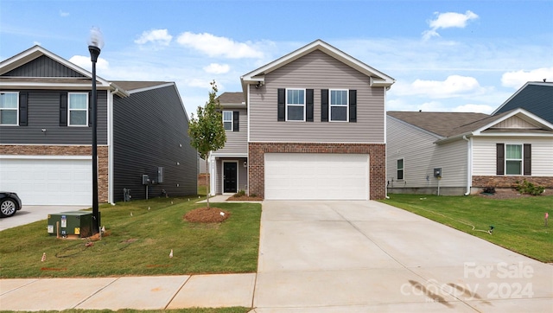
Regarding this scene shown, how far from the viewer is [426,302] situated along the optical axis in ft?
16.3

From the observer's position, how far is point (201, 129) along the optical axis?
426 inches

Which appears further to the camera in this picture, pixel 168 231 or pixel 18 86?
pixel 18 86

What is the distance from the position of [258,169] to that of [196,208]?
15.6 ft

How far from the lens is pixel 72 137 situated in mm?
16016

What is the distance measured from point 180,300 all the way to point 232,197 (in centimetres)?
1098

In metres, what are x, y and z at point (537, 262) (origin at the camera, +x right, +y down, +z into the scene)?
(5.53, 2.24, 7.04)

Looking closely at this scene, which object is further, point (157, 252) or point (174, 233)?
point (174, 233)

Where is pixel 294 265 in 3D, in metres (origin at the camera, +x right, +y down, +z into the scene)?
(0.36, 2.23, 6.78)

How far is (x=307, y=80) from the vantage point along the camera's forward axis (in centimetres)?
1612

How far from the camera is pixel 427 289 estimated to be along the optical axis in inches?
216

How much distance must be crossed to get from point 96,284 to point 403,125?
22.9 metres

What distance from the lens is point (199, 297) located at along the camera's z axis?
5180 mm

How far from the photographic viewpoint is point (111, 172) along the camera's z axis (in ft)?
53.2

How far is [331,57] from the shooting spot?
1634cm

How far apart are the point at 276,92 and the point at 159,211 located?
7.58 m

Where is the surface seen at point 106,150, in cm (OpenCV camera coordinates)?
(-821, -27, 1609)

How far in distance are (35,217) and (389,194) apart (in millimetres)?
19935

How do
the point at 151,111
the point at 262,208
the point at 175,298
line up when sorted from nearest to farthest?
the point at 175,298 < the point at 262,208 < the point at 151,111

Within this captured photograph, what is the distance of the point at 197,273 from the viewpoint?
21.1ft

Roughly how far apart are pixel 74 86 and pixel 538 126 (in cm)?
2385

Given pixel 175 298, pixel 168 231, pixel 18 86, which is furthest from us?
pixel 18 86

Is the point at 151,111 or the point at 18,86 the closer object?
the point at 18,86
